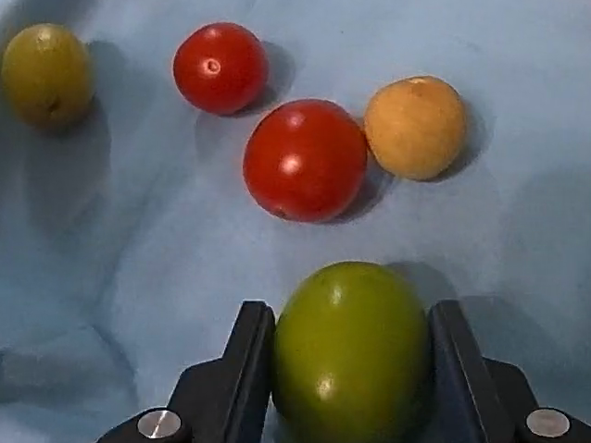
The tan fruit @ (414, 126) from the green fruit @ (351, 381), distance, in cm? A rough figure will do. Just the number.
6

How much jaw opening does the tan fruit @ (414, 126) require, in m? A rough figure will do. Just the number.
0.03

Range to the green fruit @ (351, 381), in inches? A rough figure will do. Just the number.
4

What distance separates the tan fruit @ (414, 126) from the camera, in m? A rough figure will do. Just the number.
0.14

